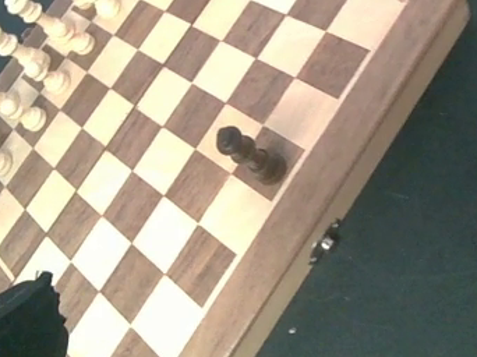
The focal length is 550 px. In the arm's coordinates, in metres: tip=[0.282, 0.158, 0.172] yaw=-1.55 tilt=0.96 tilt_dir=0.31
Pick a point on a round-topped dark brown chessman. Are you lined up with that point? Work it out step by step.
Round-topped dark brown chessman: pixel (267, 165)
Going straight down, the gripper lands at: (464, 351)
Gap right in the picture ~ -0.077 m
Gap up in the picture ~ 0.084 m
Picture right, in the arm's axes = (cos(yaw), sin(yaw)) = (cos(-1.55), sin(-1.55)) = (0.021, -1.000)
Picture up, in the arm's axes = (-sin(yaw), cos(yaw)) = (1.000, 0.021)
Move = gap right * picture right + gap up * picture up = -0.077 * (0.021, -1.000) + 0.084 * (1.000, 0.021) = (0.082, 0.079) m
Goal = tip + move = (0.282, 0.158) + (0.082, 0.079) = (0.364, 0.237) m
Length of the move = sqrt(0.082**2 + 0.079**2) = 0.114 m
Lined up (within 0.02 m)? 0.114 >= 0.02, so no
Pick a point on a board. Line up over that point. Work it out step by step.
Board: pixel (300, 41)
Going straight down, the gripper lands at: (464, 351)
Gap right in the picture ~ -0.065 m
Gap up in the picture ~ 0.158 m
Picture right, in the arm's axes = (cos(yaw), sin(yaw)) = (cos(-1.55), sin(-1.55)) = (0.021, -1.000)
Picture up, in the arm's axes = (-sin(yaw), cos(yaw)) = (1.000, 0.021)
Move = gap right * picture right + gap up * picture up = -0.065 * (0.021, -1.000) + 0.158 * (1.000, 0.021) = (0.157, 0.068) m
Goal = tip + move = (0.282, 0.158) + (0.157, 0.068) = (0.439, 0.226) m
Length of the move = sqrt(0.157**2 + 0.068**2) = 0.171 m
Lined up before moving (within 0.02 m)? 0.171 >= 0.02, so no
